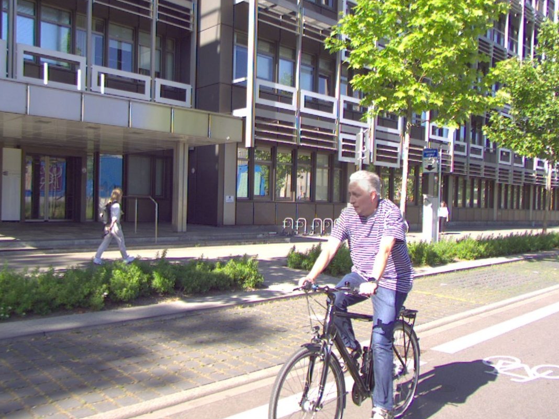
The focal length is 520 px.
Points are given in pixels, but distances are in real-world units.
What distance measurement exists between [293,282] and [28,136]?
1145cm

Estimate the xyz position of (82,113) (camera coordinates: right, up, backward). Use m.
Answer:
(-4.43, 2.09, -11.19)

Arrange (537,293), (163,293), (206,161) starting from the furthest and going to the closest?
(206,161), (537,293), (163,293)

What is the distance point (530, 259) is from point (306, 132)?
369 inches

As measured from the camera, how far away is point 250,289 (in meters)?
8.63

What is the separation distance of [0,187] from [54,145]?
94.5 inches

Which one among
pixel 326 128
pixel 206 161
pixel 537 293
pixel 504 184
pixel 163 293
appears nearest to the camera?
pixel 163 293

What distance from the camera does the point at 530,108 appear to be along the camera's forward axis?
21.4 m

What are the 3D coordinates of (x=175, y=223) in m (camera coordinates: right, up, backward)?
(-3.02, -0.39, -14.76)

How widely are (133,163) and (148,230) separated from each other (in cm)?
619

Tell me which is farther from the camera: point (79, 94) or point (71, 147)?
point (71, 147)

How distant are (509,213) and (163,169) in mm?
32708

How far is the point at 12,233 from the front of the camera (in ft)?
38.3

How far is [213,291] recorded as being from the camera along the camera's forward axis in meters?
8.31

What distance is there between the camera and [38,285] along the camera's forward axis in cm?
651

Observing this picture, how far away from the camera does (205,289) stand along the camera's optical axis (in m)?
8.11

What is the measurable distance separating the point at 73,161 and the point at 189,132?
6687mm

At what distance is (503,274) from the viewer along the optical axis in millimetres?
12870

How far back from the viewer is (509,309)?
8812 mm

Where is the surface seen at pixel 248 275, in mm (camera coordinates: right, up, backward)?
(-551, -1097, -8912)

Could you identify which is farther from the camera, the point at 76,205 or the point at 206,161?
the point at 206,161

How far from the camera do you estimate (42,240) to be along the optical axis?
11.3 meters

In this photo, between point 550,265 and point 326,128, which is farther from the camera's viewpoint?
point 326,128
